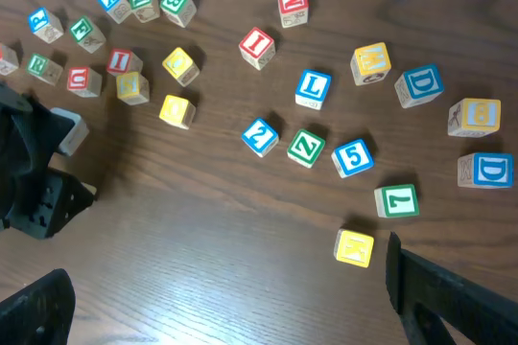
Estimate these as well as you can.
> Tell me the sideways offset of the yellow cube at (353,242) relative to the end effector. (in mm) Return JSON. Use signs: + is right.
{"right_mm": 131}
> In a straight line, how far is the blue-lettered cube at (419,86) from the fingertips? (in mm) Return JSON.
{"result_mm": 313}
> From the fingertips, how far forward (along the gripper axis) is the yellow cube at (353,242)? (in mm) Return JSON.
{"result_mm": 177}
